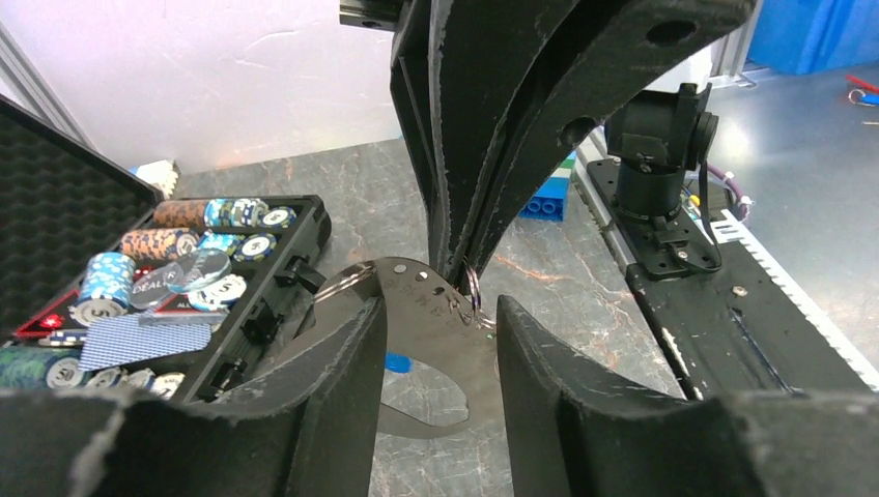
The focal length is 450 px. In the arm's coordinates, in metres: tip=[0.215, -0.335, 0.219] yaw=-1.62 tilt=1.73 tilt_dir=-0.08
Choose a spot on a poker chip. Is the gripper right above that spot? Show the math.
Poker chip: pixel (254, 249)
Where the gripper would land: (445, 323)
Gap right in the picture ≈ -0.213 m
Gap up in the picture ≈ 0.231 m
Picture right, in the arm's axes = (cos(yaw), sin(yaw)) = (cos(-1.62), sin(-1.62)) = (-0.049, -0.999)
Picture up, in the arm's axes = (-sin(yaw), cos(yaw)) = (0.999, -0.049)
Move = gap right * picture right + gap up * picture up = -0.213 * (-0.049, -0.999) + 0.231 * (0.999, -0.049) = (0.241, 0.201) m
Target = tip + move = (0.215, -0.335) + (0.241, 0.201) = (0.456, -0.134) m
Distance to move = sqrt(0.241^2 + 0.201^2) = 0.314 m
Lined up (within 0.02 m)? 0.314 >= 0.02, so no
